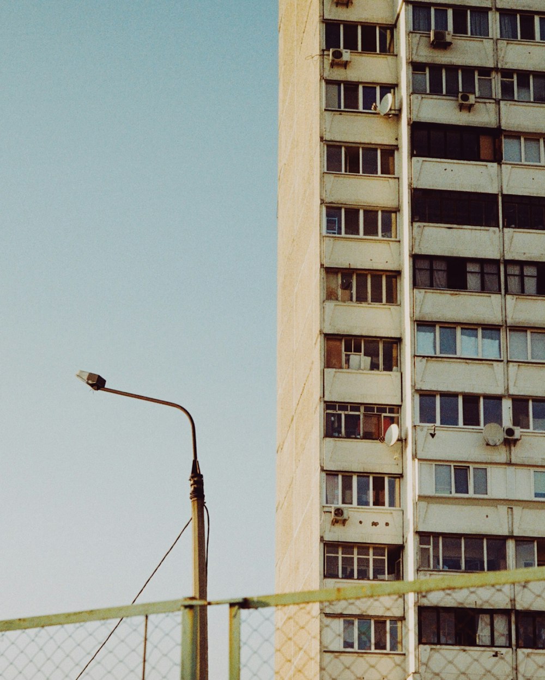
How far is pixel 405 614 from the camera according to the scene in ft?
146

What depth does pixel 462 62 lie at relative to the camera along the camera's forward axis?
49.3 metres

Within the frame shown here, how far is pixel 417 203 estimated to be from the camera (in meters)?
48.2

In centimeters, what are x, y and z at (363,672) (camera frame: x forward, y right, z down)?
(4381, 313, 1149)

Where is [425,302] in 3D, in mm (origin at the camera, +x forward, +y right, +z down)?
(47062, 5686, -1373)

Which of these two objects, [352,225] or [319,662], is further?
[352,225]

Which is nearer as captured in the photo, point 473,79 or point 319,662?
point 319,662

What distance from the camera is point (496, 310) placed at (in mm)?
47406

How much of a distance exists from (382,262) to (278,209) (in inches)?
524

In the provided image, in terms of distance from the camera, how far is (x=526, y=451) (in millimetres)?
45688

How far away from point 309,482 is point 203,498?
33981 millimetres

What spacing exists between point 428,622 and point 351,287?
42.8ft

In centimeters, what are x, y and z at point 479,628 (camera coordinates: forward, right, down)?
(4428, 721, 1005)

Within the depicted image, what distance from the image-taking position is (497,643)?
43.0 metres

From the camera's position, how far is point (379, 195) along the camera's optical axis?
49375 millimetres

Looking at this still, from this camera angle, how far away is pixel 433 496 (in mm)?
44844

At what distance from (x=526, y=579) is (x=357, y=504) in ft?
130

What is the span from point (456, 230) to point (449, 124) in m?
4.36

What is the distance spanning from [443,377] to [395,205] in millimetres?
7379

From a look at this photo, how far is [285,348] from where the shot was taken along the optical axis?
56.6 meters
